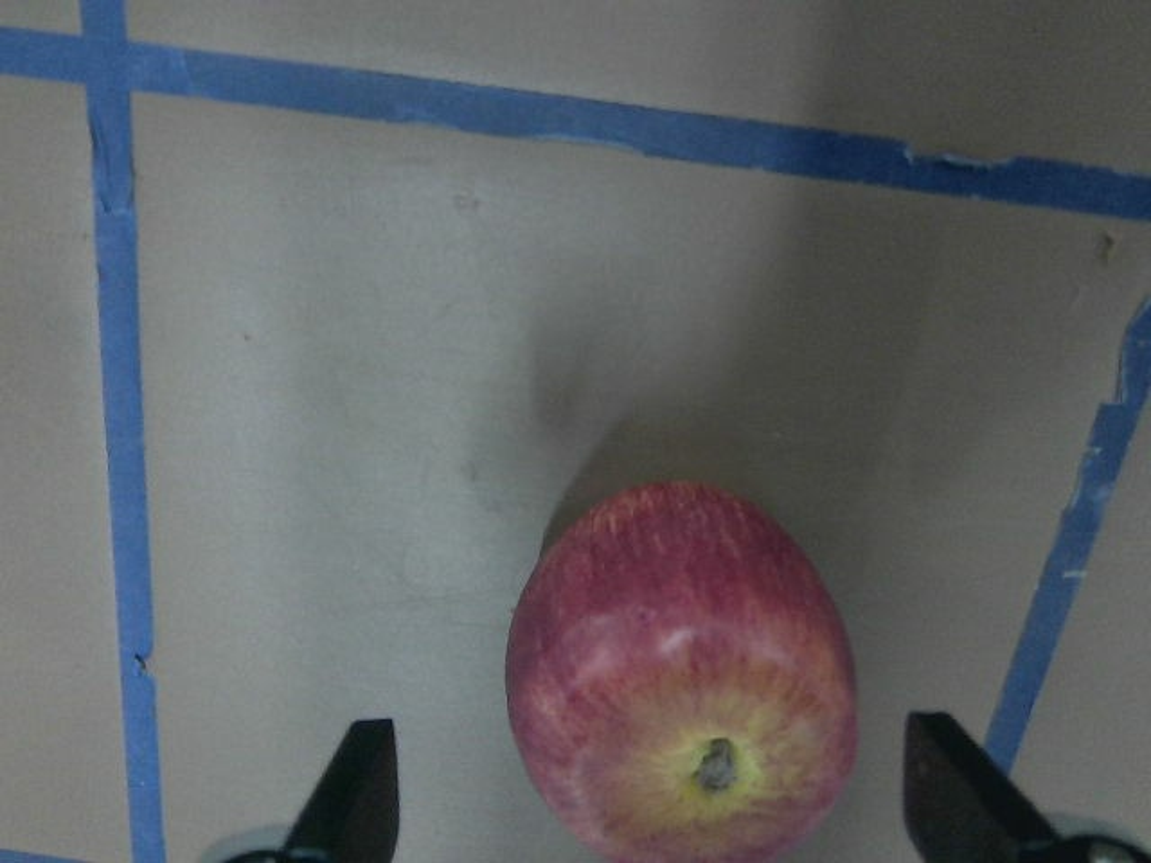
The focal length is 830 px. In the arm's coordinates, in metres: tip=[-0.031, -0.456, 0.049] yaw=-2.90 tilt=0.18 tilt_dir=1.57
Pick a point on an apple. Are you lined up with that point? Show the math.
Apple: at (682, 669)
Where the gripper would land: (645, 733)
Gap right in the image ~ 0.007 m
Gap up in the image ~ 0.016 m
Image right, in the arm's axes = (cos(yaw), sin(yaw)) = (cos(-2.90), sin(-2.90)) = (-0.971, -0.239)
Image up, in the arm's axes = (-sin(yaw), cos(yaw)) = (0.239, -0.971)
Move = gap right * image right + gap up * image up = 0.007 * (-0.971, -0.239) + 0.016 * (0.239, -0.971) = (-0.003, -0.017) m
Goal = tip + move = (-0.031, -0.456) + (-0.003, -0.017) = (-0.034, -0.473) m
Distance to move = sqrt((-0.003)**2 + (-0.017)**2) = 0.017 m
Lined up (within 0.02 m)? 0.017 < 0.02, so yes
